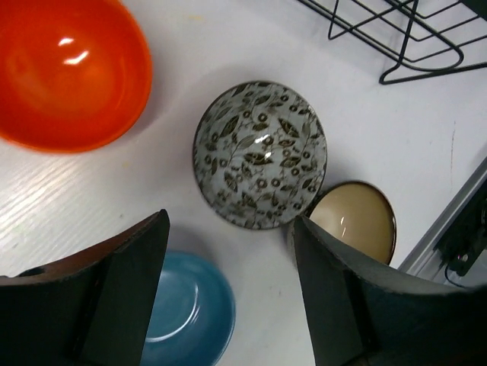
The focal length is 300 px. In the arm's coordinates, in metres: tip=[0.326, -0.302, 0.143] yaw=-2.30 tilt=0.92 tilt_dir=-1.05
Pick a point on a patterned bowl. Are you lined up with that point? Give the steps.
Patterned bowl: at (259, 148)
Going straight down, the gripper lands at: (181, 200)
Gap right in the picture ≈ 0.072 m
Gap up in the picture ≈ 0.048 m
Picture right, in the arm's axes = (cos(yaw), sin(yaw)) = (cos(-2.30), sin(-2.30)) = (-0.666, -0.746)
Picture up, in the arm's axes = (-sin(yaw), cos(yaw)) = (0.746, -0.666)
Move = gap right × picture right + gap up × picture up = 0.072 × (-0.666, -0.746) + 0.048 × (0.746, -0.666) = (-0.012, -0.086) m
New position = tip + move = (0.326, -0.302) + (-0.012, -0.086) = (0.314, -0.388) m
Length of the move = √((-0.012)² + (-0.086)²) = 0.087 m
Lined up (within 0.02 m)? 0.087 ≥ 0.02, so no
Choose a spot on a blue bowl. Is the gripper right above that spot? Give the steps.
Blue bowl: at (192, 323)
Going straight down, the gripper lands at: (181, 200)
Gap right in the picture ≈ 0.009 m
Gap up in the picture ≈ -0.114 m
Picture right, in the arm's axes = (cos(yaw), sin(yaw)) = (cos(-2.30), sin(-2.30)) = (-0.666, -0.746)
Picture up, in the arm's axes = (-sin(yaw), cos(yaw)) = (0.746, -0.666)
Move = gap right × picture right + gap up × picture up = 0.009 × (-0.666, -0.746) + (-0.114) × (0.746, -0.666) = (-0.091, 0.069) m
New position = tip + move = (0.326, -0.302) + (-0.091, 0.069) = (0.235, -0.233) m
Length of the move = √((-0.091)² + 0.069²) = 0.114 m
Lined up (within 0.02 m)? 0.114 ≥ 0.02, so no
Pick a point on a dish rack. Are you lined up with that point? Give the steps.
Dish rack: at (447, 41)
Going straight down, the gripper lands at: (181, 200)
Gap right in the picture ≈ 0.194 m
Gap up in the picture ≈ 0.134 m
Picture right, in the arm's axes = (cos(yaw), sin(yaw)) = (cos(-2.30), sin(-2.30)) = (-0.666, -0.746)
Picture up, in the arm's axes = (-sin(yaw), cos(yaw)) = (0.746, -0.666)
Move = gap right × picture right + gap up × picture up = 0.194 × (-0.666, -0.746) + 0.134 × (0.746, -0.666) = (-0.029, -0.234) m
New position = tip + move = (0.326, -0.302) + (-0.029, -0.234) = (0.297, -0.536) m
Length of the move = √((-0.029)² + (-0.234)²) = 0.236 m
Lined up (within 0.02 m)? 0.236 ≥ 0.02, so no
